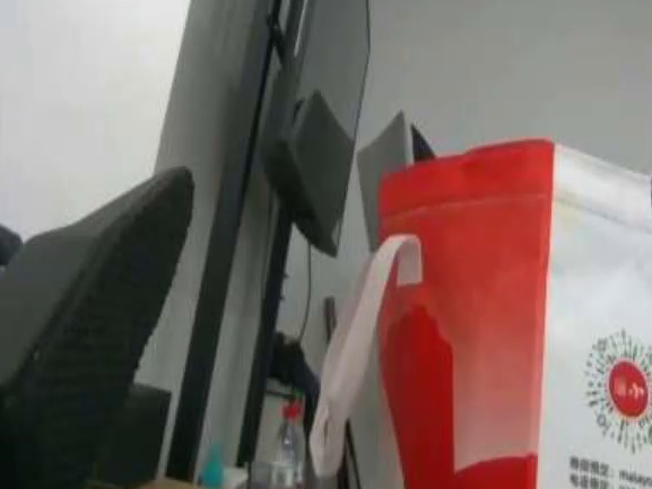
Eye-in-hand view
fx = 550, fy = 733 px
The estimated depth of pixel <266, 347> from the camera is 4.9 feet.
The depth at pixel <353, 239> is 9.4 feet.
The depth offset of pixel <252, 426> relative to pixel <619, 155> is -4.3 feet.
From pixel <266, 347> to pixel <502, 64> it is 6.7 feet.
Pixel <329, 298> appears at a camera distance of 9.2 feet.
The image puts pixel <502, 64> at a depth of 9.6 feet.
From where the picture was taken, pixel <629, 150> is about 9.1 feet away.
